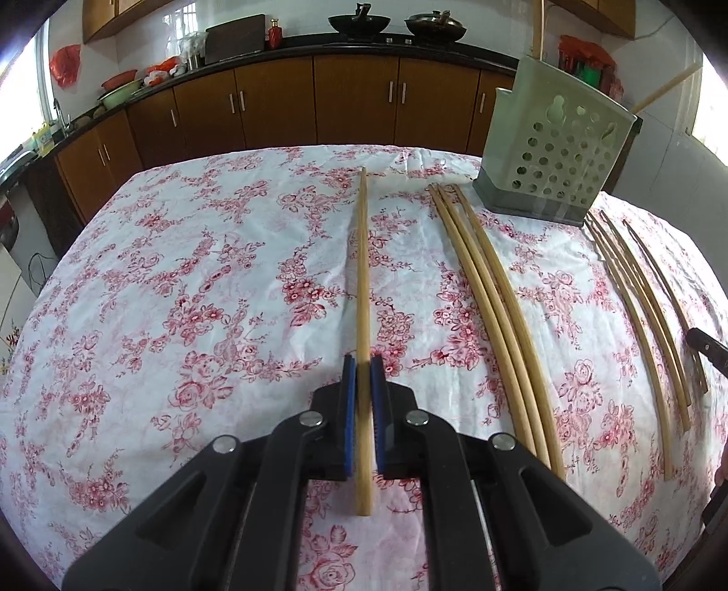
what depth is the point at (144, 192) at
24.4 cm
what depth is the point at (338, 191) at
22.3 cm
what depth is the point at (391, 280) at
16.2 cm
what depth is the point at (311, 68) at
89.2 cm
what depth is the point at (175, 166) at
28.3 cm
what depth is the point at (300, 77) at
92.5 cm
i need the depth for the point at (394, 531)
8.1 cm
